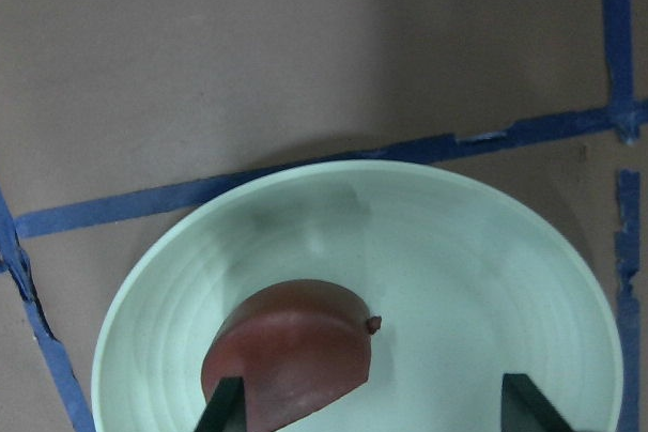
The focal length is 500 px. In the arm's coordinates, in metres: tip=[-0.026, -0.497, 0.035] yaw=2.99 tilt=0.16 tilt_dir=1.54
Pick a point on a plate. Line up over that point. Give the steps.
Plate: pixel (482, 295)
Where the gripper would land: (368, 379)
Offset right in the image ≈ 0.049 m
Offset up in the image ≈ 0.015 m
Image right, in the arm's axes = (cos(yaw), sin(yaw)) = (cos(2.99), sin(2.99)) = (-0.989, 0.151)
Image up, in the arm's axes = (-sin(yaw), cos(yaw)) = (-0.151, -0.989)
Move = offset right * image right + offset up * image up = 0.049 * (-0.989, 0.151) + 0.015 * (-0.151, -0.989) = (-0.051, -0.007) m
Goal = tip + move = (-0.026, -0.497) + (-0.051, -0.007) = (-0.077, -0.504) m
Distance to move = sqrt((-0.051)^2 + (-0.007)^2) = 0.051 m
Lined up already (within 0.02 m)? 0.051 >= 0.02, so no
